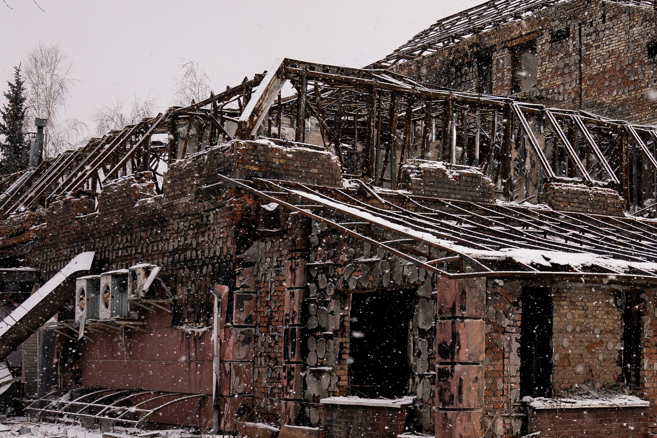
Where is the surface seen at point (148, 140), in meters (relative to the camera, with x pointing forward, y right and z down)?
(20.35, -3.44, -1.52)

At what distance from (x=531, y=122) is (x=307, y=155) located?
5.66 metres

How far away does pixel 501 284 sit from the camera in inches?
487

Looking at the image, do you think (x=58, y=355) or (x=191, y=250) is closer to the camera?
(x=191, y=250)

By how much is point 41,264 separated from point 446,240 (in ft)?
43.5

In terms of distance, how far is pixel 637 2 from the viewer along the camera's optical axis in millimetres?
22874

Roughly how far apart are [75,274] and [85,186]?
261 cm

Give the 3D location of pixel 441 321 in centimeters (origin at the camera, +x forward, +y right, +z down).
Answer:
(1226, 141, 127)

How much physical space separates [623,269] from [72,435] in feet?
33.4

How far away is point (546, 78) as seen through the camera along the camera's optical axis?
2502 cm

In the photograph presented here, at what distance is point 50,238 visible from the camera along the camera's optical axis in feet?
74.0

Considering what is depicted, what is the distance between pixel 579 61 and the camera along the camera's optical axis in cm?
2420

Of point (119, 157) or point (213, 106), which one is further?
point (119, 157)

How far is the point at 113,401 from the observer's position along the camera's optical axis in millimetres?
19338

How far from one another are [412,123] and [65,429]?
9.10 metres

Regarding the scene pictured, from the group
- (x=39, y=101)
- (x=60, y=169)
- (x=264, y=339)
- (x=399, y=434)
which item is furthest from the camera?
(x=39, y=101)

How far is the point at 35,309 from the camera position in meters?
20.0

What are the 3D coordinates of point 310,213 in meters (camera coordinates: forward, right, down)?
(13.68, -0.22, -0.07)

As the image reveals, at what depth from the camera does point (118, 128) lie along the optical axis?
29.3 meters

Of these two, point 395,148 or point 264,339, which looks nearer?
point 264,339

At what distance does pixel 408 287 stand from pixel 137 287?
6134 mm

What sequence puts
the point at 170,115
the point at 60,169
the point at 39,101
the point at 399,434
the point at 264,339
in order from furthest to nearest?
the point at 39,101 → the point at 60,169 → the point at 170,115 → the point at 264,339 → the point at 399,434

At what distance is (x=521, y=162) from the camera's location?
62.6 ft
